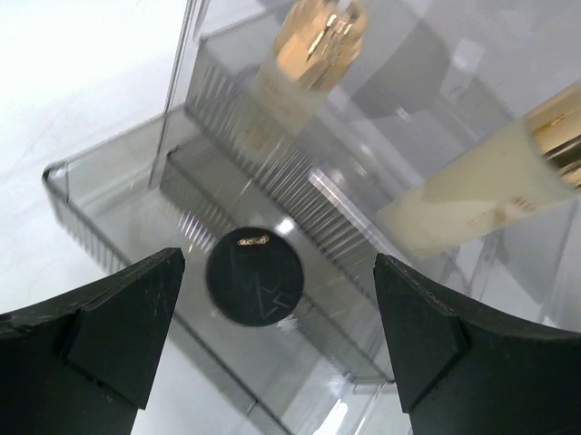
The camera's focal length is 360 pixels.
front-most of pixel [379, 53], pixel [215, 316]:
pixel [215, 316]
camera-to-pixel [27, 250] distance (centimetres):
24.0
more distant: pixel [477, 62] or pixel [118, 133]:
pixel [477, 62]
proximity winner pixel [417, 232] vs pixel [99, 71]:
pixel [417, 232]
